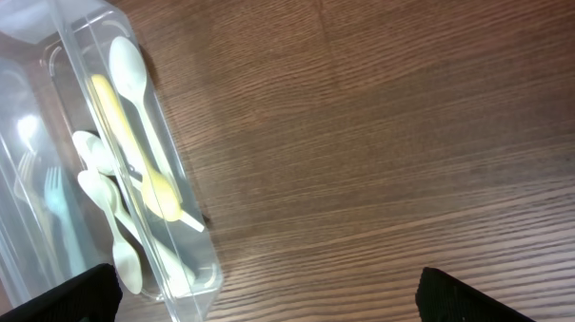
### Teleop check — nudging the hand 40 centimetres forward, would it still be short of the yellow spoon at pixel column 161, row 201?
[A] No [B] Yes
A

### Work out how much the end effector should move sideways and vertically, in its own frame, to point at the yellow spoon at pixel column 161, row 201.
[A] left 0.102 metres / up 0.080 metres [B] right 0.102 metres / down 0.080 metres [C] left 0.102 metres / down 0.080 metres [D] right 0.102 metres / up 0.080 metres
C

